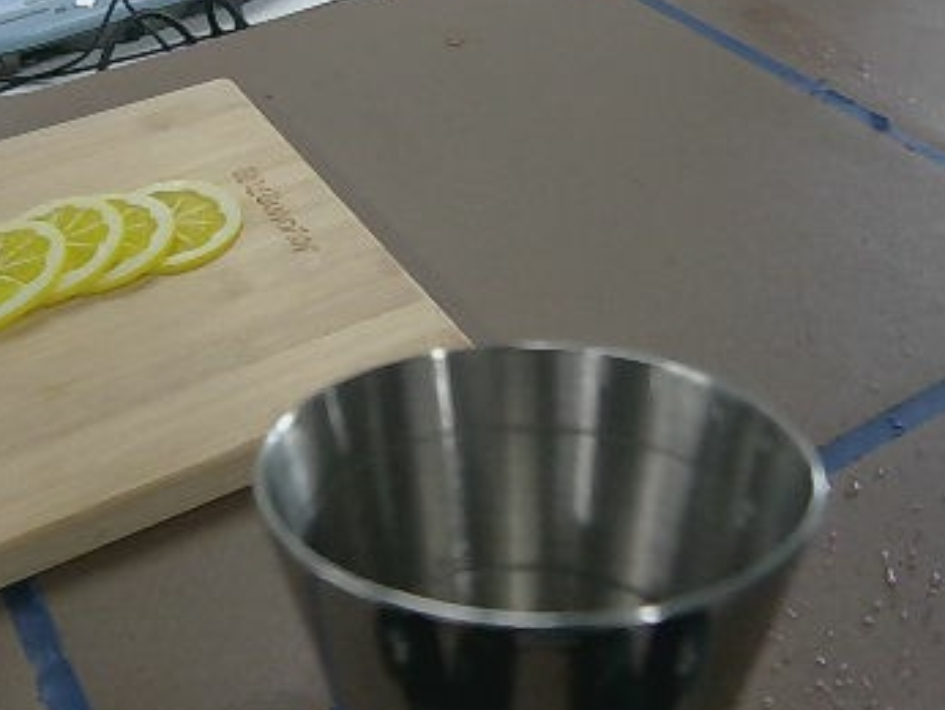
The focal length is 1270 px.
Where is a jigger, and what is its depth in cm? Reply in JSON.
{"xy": [539, 539], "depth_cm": 15.2}
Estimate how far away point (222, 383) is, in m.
0.419
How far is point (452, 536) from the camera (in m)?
0.152
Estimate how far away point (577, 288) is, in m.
0.477
